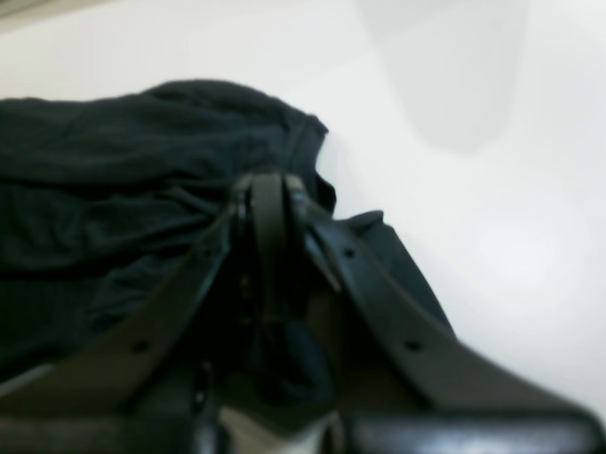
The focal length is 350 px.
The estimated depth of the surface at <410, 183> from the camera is 0.249 metres.
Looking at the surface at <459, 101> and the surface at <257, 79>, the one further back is the surface at <257, 79>.
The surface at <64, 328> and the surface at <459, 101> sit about 0.333 metres from each other.
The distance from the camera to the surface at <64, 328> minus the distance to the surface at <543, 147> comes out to -0.034 metres.
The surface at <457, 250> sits 0.219 metres from the camera.
